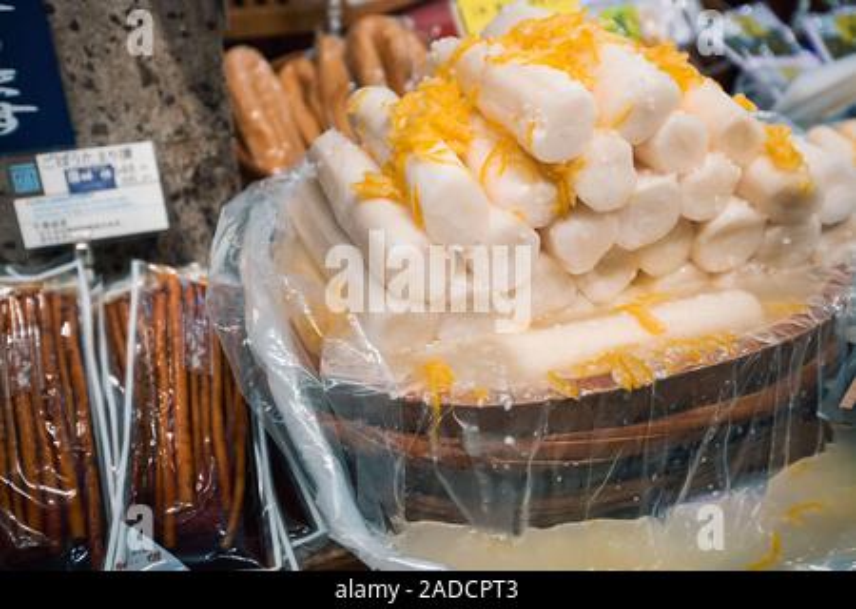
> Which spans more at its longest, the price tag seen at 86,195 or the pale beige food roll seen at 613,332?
the pale beige food roll
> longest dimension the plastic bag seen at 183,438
~26.7 centimetres
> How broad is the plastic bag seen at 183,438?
~12.0 centimetres
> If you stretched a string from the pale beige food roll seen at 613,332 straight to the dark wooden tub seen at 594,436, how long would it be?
~9.0 centimetres
